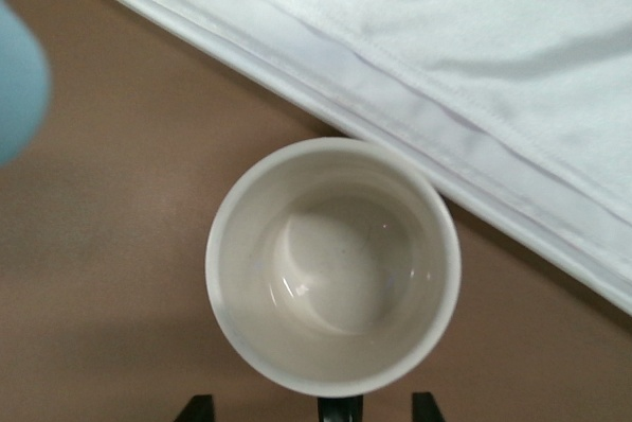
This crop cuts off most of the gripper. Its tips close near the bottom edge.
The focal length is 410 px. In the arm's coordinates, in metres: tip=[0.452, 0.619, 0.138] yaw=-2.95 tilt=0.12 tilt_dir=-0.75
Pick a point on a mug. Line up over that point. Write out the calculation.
Mug: at (332, 260)
Going straight down, the gripper lands at: (329, 359)
Error right in the image ≈ 0.004 m
Error up in the image ≈ 0.056 m
Image right, in the arm's axes = (cos(yaw), sin(yaw)) = (cos(-2.95), sin(-2.95)) = (-0.982, -0.190)
Image up, in the arm's axes = (-sin(yaw), cos(yaw)) = (0.190, -0.982)
Move = error right · image right + error up · image up = 0.004 · (-0.982, -0.190) + 0.056 · (0.190, -0.982) = (0.007, -0.056) m
Goal = tip + move = (0.452, 0.619) + (0.007, -0.056) = (0.459, 0.563) m
Distance to move = √(0.007² + (-0.056)²) = 0.056 m
Lined up already (within 0.02 m)? 0.056 ≥ 0.02, so no
